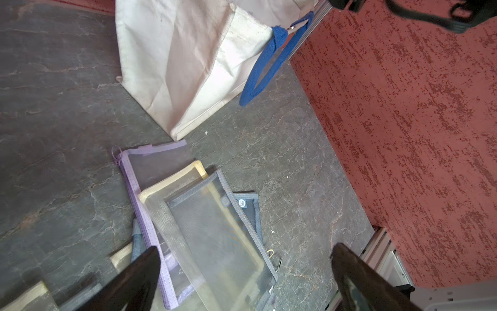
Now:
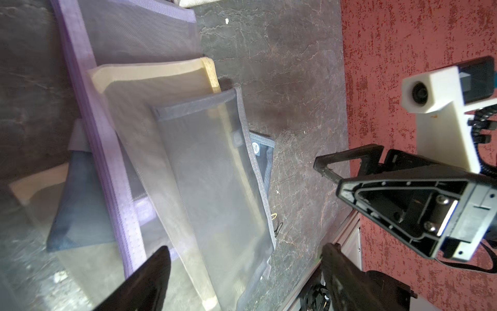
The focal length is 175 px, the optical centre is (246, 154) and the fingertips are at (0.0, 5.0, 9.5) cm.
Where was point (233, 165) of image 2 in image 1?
[225, 220]
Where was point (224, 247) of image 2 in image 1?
[228, 281]
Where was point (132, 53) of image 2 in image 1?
[156, 176]
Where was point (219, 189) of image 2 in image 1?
[216, 239]
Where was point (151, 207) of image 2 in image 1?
[174, 258]
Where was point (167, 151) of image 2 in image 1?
[178, 223]
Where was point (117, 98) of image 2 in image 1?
[150, 203]
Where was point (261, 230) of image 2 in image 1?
[260, 265]
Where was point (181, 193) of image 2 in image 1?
[190, 246]
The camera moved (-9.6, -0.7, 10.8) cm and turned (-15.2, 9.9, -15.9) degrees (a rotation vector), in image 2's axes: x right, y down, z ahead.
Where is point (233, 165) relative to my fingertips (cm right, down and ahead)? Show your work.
Match in image 1: (225, 220)
Lens distortion: small
With the camera's turn undone = (225, 220) rotated by (15.2, -9.9, 15.9) degrees = (185, 161)
Shift in x = 185 − 233 = -48 px
Pixels from centre = 185 − 246 = -61 px
Depth = (focal length × move right − pixels from centre × move ahead) ÷ shift = (175 × (-9.6) − (-61) × 10.8) ÷ (-48) = (-1680 − (-658.8)) ÷ (-48) = -1021.2 ÷ (-48) = 21.3 cm
Right of the camera = (x − centre x) × depth ÷ focal length = (233 − 246) × 21.3 ÷ 175 = -1.6 cm
Down from the camera = (y − centre y) × depth ÷ focal length = (165 − 154) × 21.3 ÷ 175 = 1.3 cm
From the fingertips = (right, down, depth) − fingertips = (-1.6, 1.3, 21.3) − (0.0, 5.0, 9.5) = (-1.6, -3.7, 11.8) cm
Is that point where the fingertips would close? no
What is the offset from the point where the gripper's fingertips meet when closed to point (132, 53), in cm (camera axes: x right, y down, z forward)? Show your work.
Match in image 1: (156, 176)
Lens distortion: small, but non-square pixels can throw off triangulation
Depth ≈ 15.4 cm
Right of the camera ≈ -10.1 cm
Down from the camera ≈ -8.3 cm
From the fingertips = (right, down, depth) − fingertips = (-10.1, -8.3, 15.4) − (0.0, 5.0, 9.5) = (-10.1, -13.3, 5.9) cm
Is that point where the fingertips would close? no
